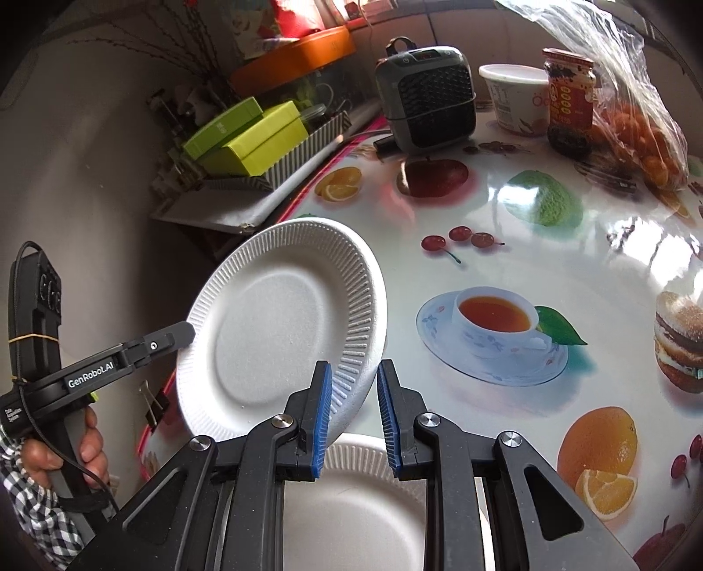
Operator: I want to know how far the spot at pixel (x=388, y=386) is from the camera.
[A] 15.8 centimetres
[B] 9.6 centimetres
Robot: B
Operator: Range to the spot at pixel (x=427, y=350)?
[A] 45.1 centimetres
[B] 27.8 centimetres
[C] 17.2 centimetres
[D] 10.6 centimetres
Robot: C
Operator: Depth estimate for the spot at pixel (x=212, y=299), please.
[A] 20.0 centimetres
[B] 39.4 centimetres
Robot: A
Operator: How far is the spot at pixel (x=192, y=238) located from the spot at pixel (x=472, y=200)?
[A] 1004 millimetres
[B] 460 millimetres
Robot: A
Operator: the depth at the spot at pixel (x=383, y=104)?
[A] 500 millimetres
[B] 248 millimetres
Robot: B
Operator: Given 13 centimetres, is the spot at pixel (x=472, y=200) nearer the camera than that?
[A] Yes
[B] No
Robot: B
